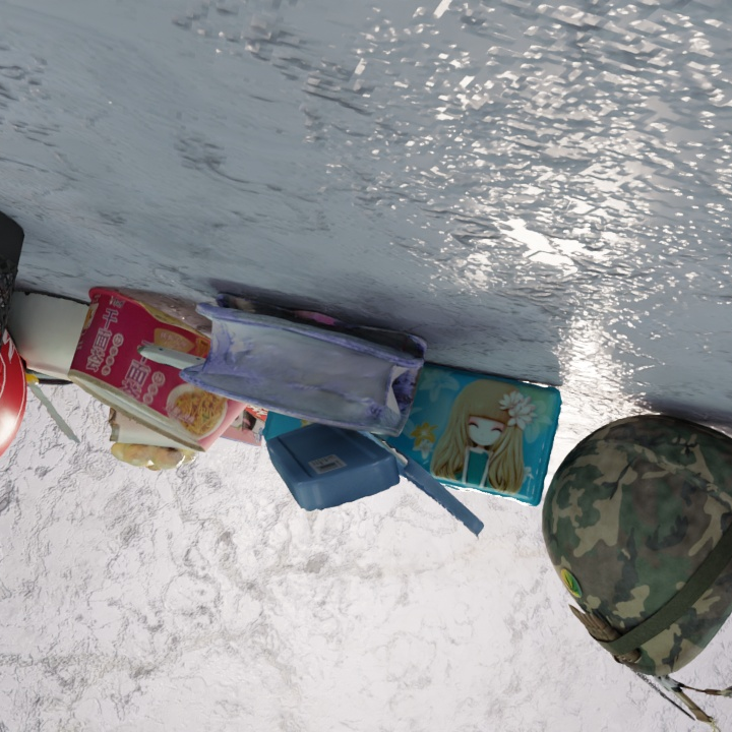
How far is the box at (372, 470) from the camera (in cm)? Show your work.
Edge pixels: (267, 438), (483, 527)
True size ≈ 15.4 cm
Size in the image = √((483 - 267)² + (527 - 438)²) = 234 px
Focal length ≈ 930 px
Depth = focal length · true size / size in the image = 930 · 15.4 / 234 = 61.2 cm
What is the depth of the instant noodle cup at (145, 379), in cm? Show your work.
Edge pixels: (88, 307), (242, 411)
True size ≈ 16.2 cm
Size in the image = √((242 - 88)² + (411 - 307)²) = 186 px
Depth = focal length · true size / size in the image = 930 · 16.2 / 186 = 81.0 cm
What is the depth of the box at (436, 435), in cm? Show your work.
Edge pixels: (270, 412), (546, 474)
True size ≈ 23.8 cm
Size in the image = √((546 - 270)² + (474 - 412)²) = 283 px
Depth = focal length · true size / size in the image = 930 · 23.8 / 283 = 78.2 cm
